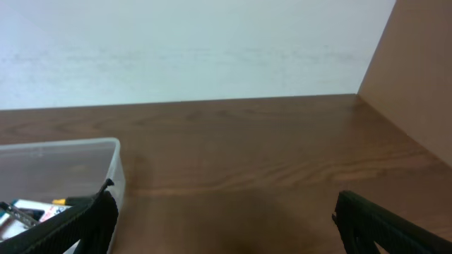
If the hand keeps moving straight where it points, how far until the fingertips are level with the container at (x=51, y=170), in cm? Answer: 25.8 centimetres
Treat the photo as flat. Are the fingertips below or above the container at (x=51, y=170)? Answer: Below
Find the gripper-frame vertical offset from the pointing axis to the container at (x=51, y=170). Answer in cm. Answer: 16.7 centimetres down
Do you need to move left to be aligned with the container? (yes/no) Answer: Yes
